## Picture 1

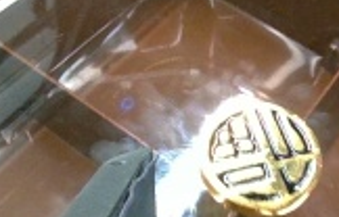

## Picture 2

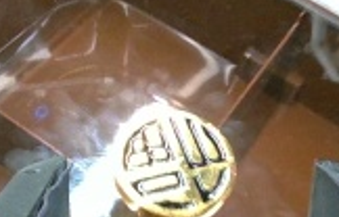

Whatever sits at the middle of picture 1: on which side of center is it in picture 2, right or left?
Left
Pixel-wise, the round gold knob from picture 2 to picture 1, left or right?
Right
